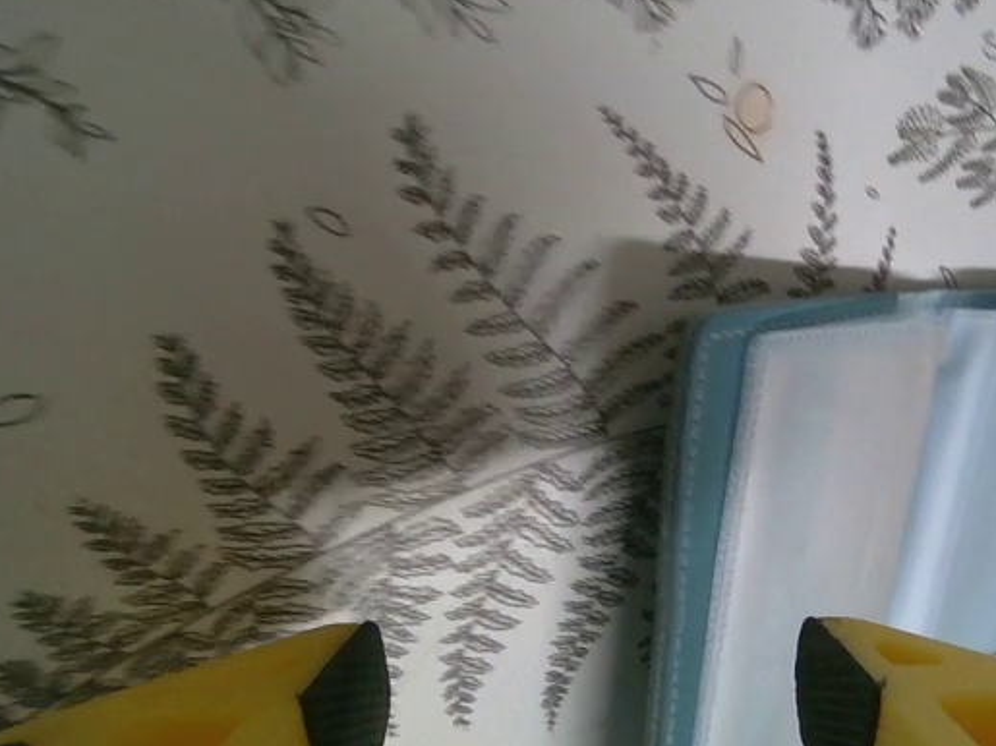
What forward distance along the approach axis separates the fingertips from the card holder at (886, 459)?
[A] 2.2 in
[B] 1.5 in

[A] 2.2 in

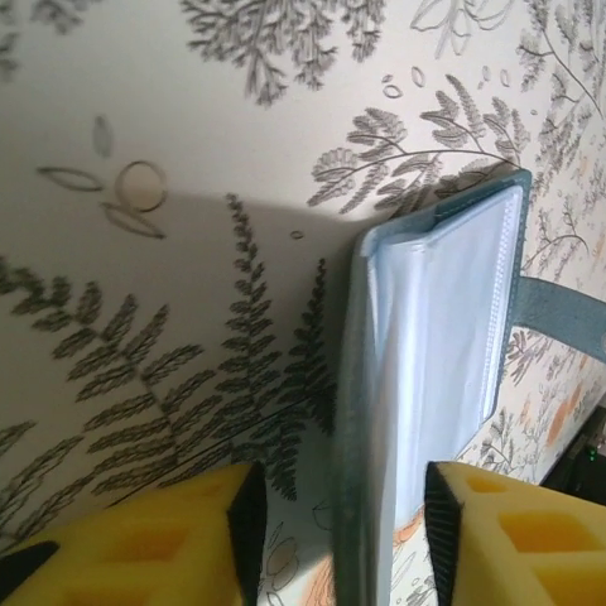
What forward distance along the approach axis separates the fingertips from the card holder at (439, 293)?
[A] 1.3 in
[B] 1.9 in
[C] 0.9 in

[B] 1.9 in

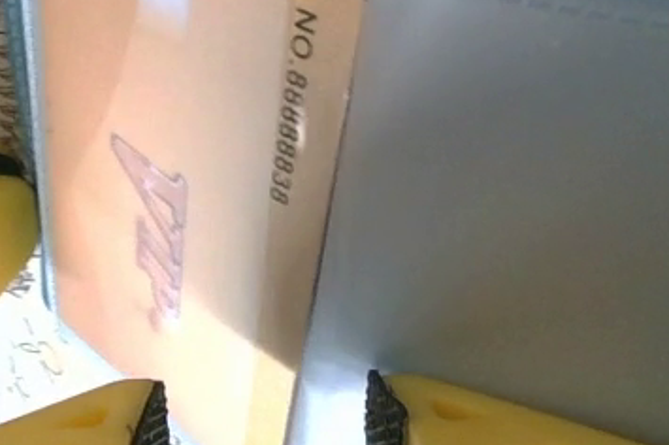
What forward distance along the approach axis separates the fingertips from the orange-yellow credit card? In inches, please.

0.7 in.

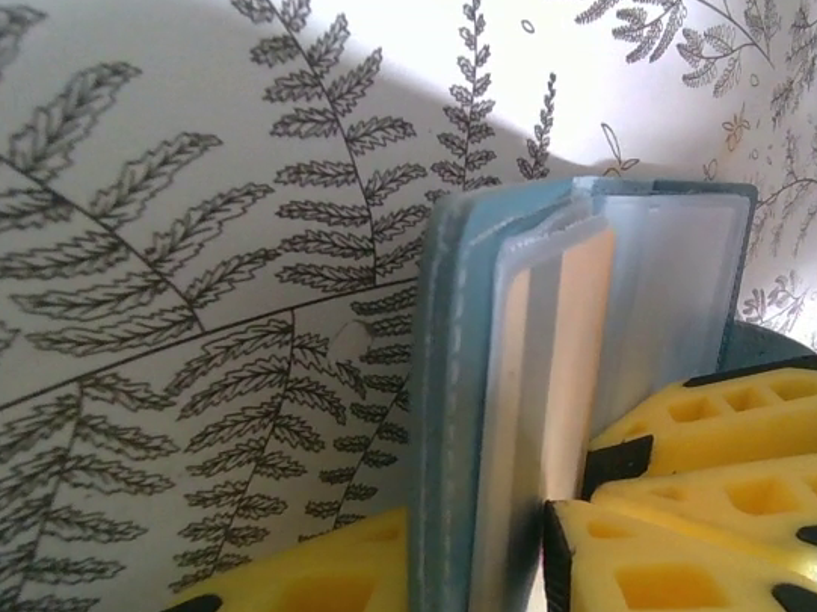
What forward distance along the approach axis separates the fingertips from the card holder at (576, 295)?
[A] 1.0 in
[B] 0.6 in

[B] 0.6 in

